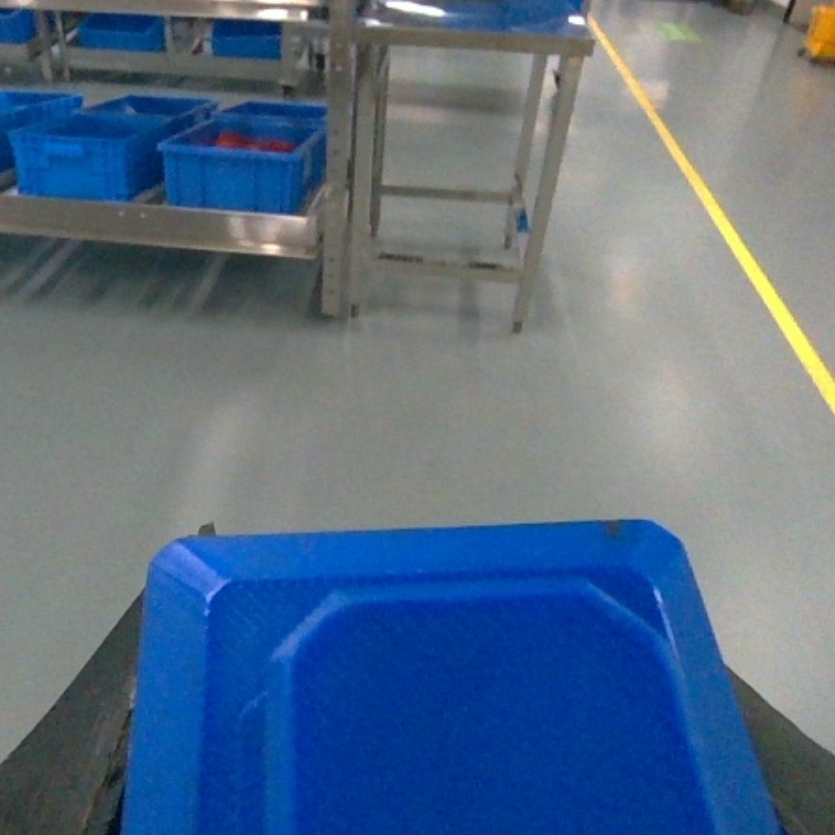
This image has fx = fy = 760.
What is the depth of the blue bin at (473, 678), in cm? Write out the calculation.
Actual size ≈ 5.1 cm
Endpoints: (137, 678), (727, 678)
Apparent size = 727 - 137 = 590 px
Distance = focal length * actual size / apparent size = 760 * 5.1 / 590 = 6.6 cm
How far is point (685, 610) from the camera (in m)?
0.06
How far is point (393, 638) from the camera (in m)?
0.06
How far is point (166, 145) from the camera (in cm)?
185.2
